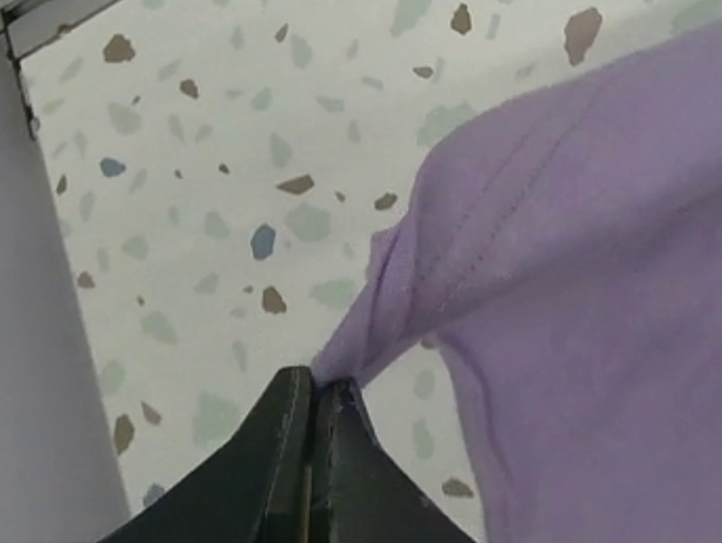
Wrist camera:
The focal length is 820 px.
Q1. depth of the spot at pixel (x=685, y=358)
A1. 0.285 meters.

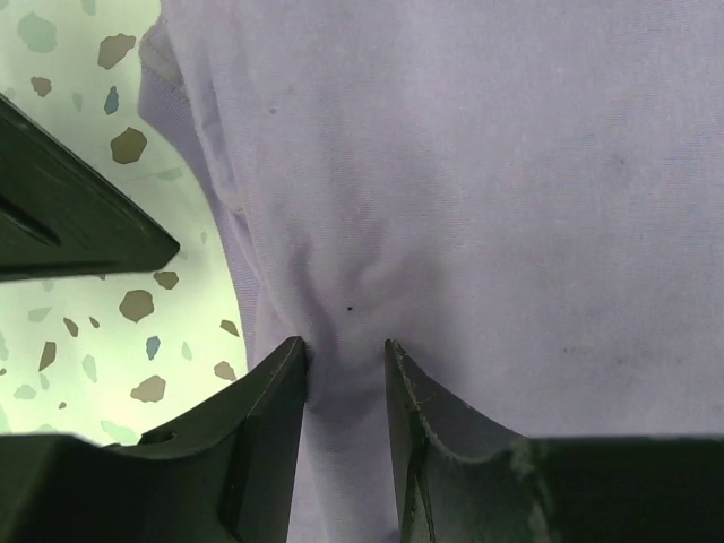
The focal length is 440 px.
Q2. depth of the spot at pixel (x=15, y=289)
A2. 0.216 meters.

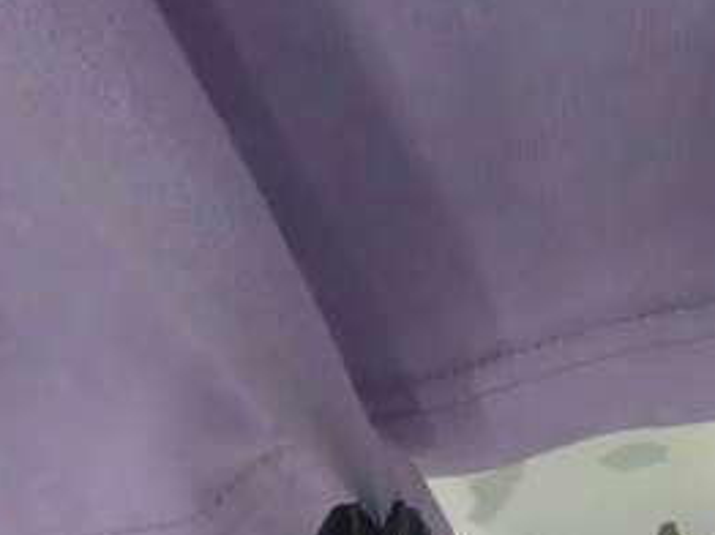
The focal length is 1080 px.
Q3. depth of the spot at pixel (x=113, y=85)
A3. 0.113 meters.

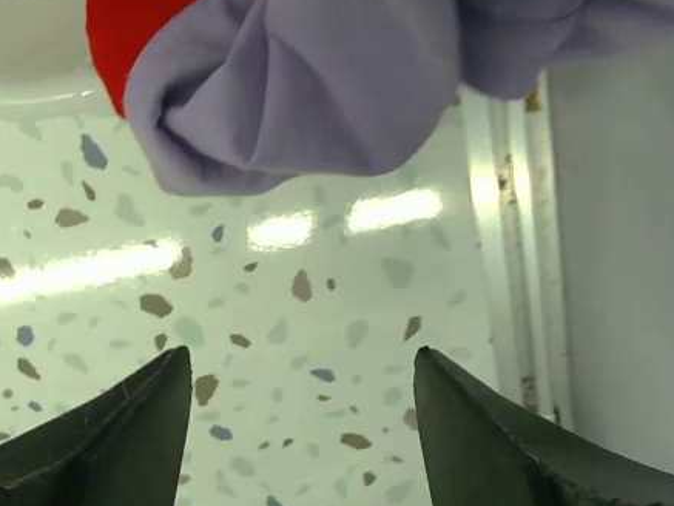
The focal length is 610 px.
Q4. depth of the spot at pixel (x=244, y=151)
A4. 0.181 meters.

